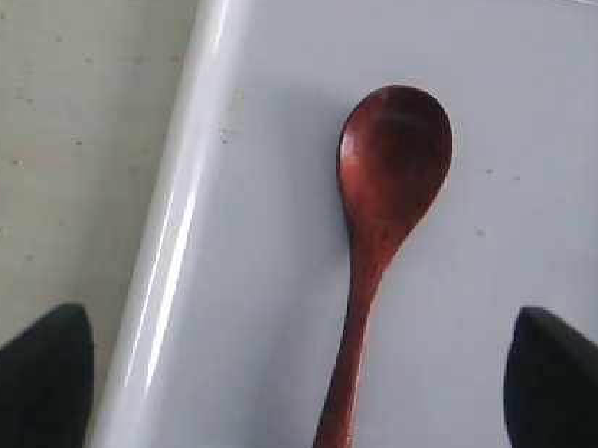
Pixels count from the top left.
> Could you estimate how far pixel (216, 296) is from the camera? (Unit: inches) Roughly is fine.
11 inches
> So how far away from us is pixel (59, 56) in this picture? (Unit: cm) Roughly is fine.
29 centimetres
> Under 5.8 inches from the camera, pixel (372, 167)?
no
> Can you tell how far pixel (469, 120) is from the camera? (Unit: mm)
287 millimetres
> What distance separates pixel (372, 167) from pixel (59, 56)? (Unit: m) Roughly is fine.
0.14 metres
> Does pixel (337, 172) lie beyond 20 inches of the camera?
no
